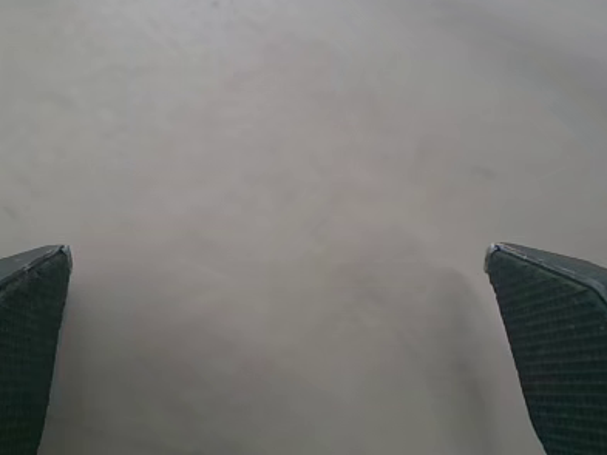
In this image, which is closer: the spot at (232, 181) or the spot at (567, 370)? spot at (567, 370)
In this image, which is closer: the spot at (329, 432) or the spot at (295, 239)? spot at (329, 432)
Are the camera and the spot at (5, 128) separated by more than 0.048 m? Yes.
